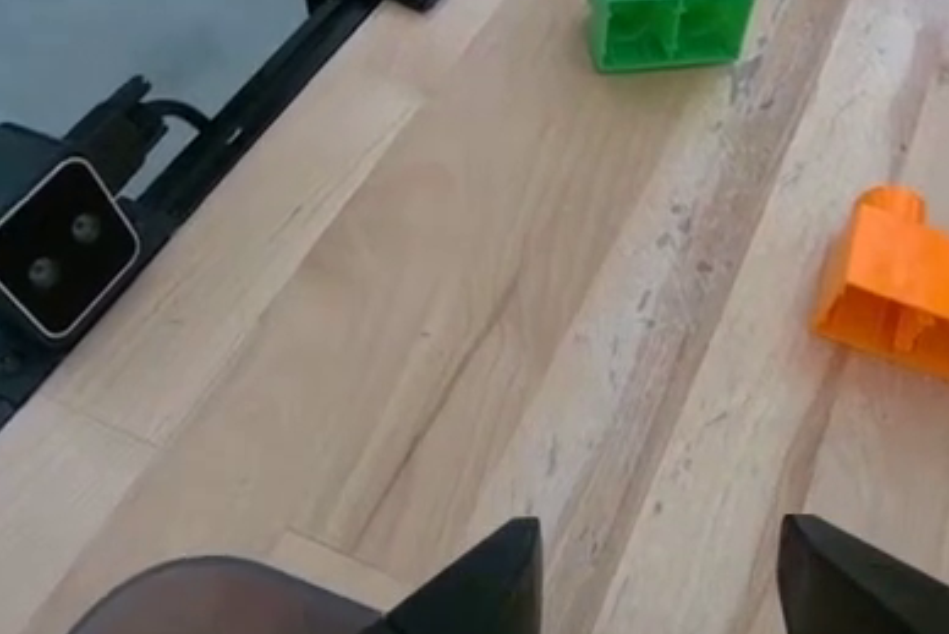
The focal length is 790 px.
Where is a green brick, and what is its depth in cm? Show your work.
Pixel: (666, 15)
Edges: (590, 19), (749, 19)
Apparent size = 749 - 590 = 159 px
Real size ≈ 6.7 cm
Depth = focal length × real size / apparent size = 790 × 6.7 / 159 = 33.3 cm
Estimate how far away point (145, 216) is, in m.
0.27
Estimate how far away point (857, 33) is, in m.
0.36
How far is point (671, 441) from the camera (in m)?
0.26
